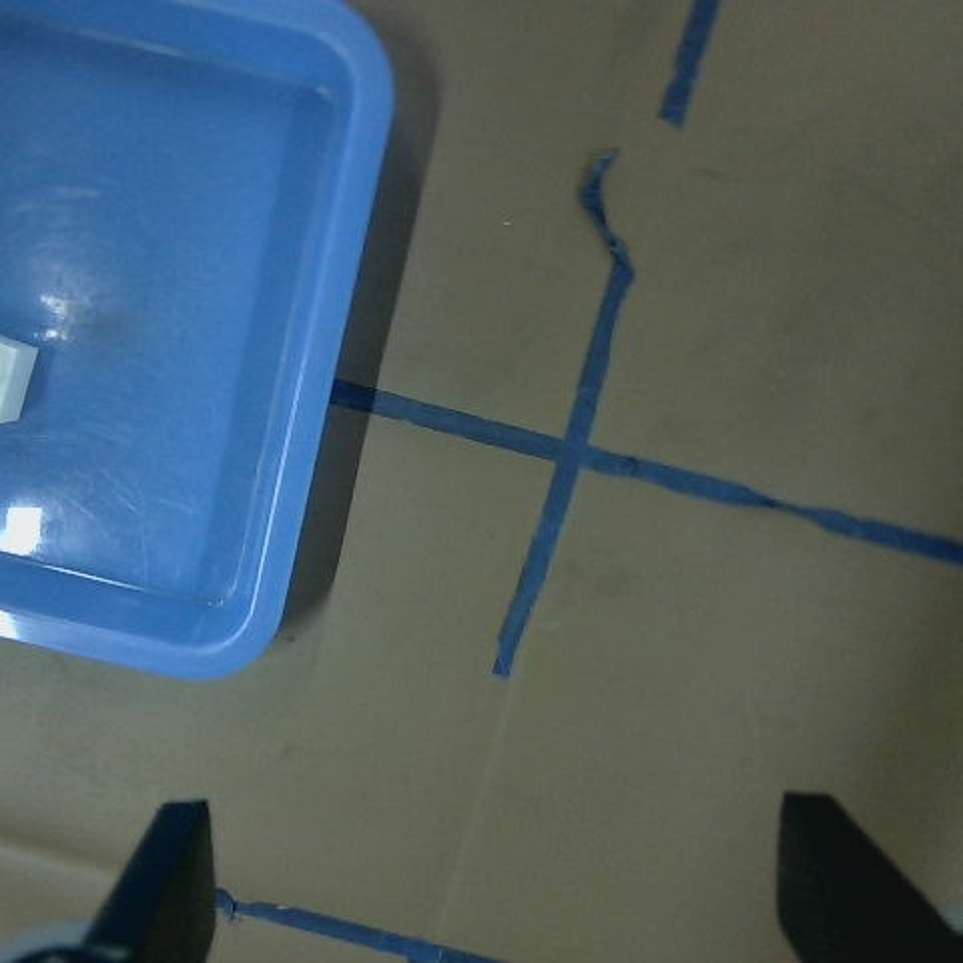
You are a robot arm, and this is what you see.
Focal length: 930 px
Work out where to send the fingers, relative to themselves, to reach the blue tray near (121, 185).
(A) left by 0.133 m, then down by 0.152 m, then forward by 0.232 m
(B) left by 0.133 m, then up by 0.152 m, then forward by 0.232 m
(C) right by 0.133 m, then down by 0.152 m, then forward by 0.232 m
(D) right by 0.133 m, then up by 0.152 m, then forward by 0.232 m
(B) left by 0.133 m, then up by 0.152 m, then forward by 0.232 m
